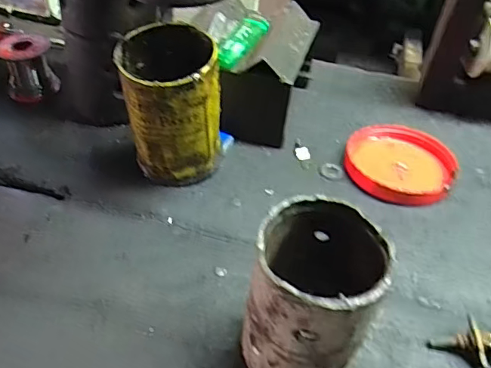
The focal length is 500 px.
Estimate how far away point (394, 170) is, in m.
0.425
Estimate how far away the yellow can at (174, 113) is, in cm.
40.1
